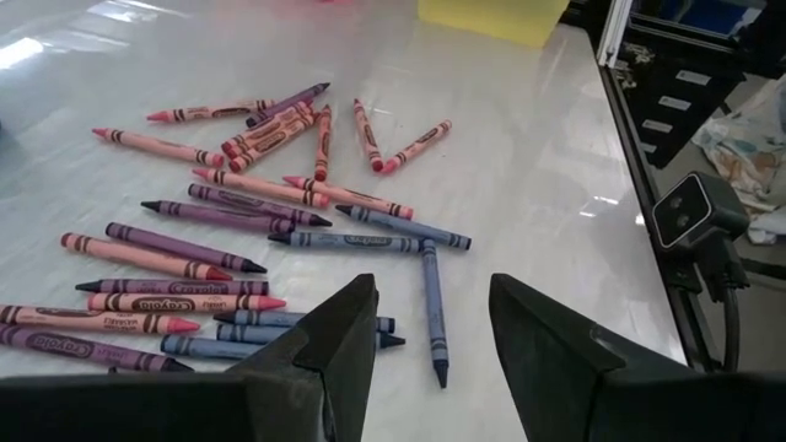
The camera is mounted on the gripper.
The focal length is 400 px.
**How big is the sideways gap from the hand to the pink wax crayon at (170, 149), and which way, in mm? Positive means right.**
-167

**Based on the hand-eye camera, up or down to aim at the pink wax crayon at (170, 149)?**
up

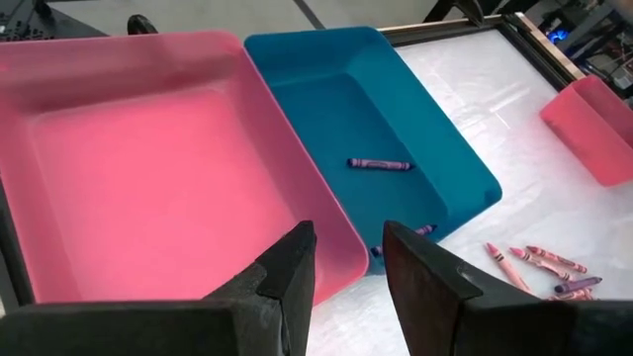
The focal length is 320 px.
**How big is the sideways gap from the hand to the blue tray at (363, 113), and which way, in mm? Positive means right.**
46

